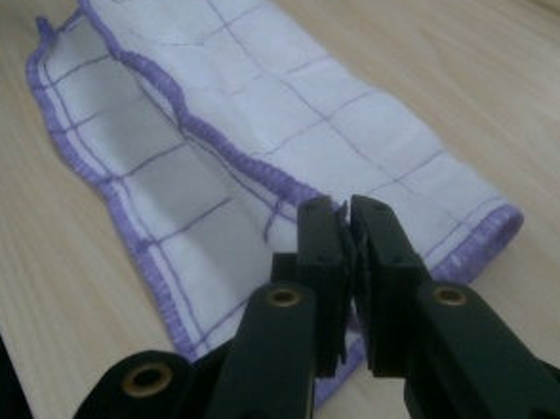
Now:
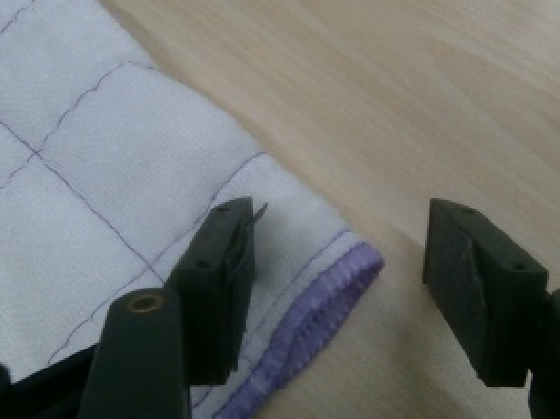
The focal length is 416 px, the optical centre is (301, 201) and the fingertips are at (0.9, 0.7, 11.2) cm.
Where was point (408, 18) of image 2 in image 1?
[525, 98]
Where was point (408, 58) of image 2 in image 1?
[524, 123]
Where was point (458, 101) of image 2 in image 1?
[557, 154]
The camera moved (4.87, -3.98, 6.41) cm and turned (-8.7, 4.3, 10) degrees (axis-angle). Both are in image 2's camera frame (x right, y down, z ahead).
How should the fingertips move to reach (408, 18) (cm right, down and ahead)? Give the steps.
In image 1: (525, 98)
Lens distortion: small
With the camera's turn undone = (525, 98) rotated by (8.7, -4.3, -10) degrees = (471, -3)
Shift in x = 471 - 408 = 63 px
Pixels from centre = 471 - 301 = 170 px
Depth = (focal length * move right - pixels from centre * move ahead) / shift = (416 * 4.87 - 170 * 6.41) / 63 = (2025.92 - 1089.7) / 63 = 936.22 / 63 = 14.9 cm
Right of the camera = (x - centre x) * depth / focal length = (408 - 301) * 14.9 / 416 = 3.8 cm
Down from the camera = (y - centre y) * depth / focal length = (18 - 201) * 14.9 / 416 = -6.6 cm
Offset = (right, down, depth) - fingertips = (3.8, -6.6, 14.9) - (0.9, 0.7, 11.2) = (2.9, -7.3, 3.7) cm
Would the fingertips close on that exact spot? no
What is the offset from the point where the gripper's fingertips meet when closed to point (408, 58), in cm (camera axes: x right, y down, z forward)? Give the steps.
In image 1: (524, 123)
Lens distortion: small
With the camera's turn undone = (524, 123) rotated by (8.7, -4.3, -10) degrees = (472, 24)
Shift in x = 472 - 408 = 64 px
Pixels from centre = 472 - 301 = 171 px
Depth = (focal length * move right - pixels from centre * move ahead) / shift = (416 * 4.87 - 171 * 6.41) / 64 = (2025.92 - 1096.11) / 64 = 929.81 / 64 = 14.5 cm
Right of the camera = (x - centre x) * depth / focal length = (408 - 301) * 14.5 / 416 = 3.7 cm
Down from the camera = (y - centre y) * depth / focal length = (58 - 201) * 14.5 / 416 = -5.0 cm
Offset = (right, down, depth) - fingertips = (3.7, -5.0, 14.5) - (0.9, 0.7, 11.2) = (2.8, -5.7, 3.3) cm
Would the fingertips close on that exact spot? no
